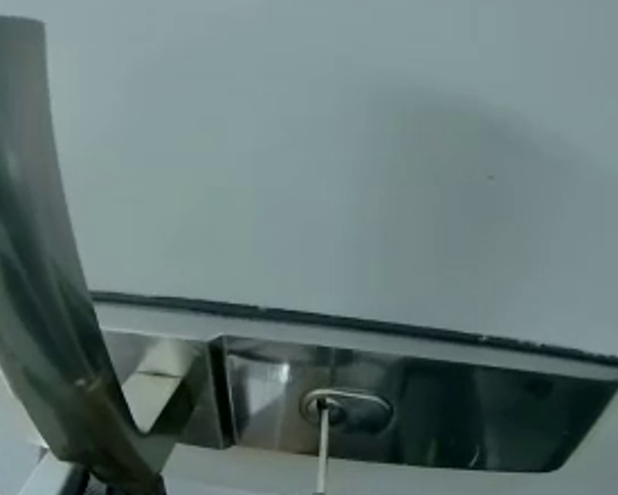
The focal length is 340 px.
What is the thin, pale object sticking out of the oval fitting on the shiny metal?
A key

Is the gap between the camera and the steel lock plate at (482, 412) smaller than 300 mm? (Y/N)
Y.

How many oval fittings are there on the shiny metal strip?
There is one oval fitting on the metal strip.

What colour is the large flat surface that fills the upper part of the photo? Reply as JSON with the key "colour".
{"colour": "grey"}

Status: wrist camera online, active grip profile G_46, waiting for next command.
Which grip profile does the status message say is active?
G_46

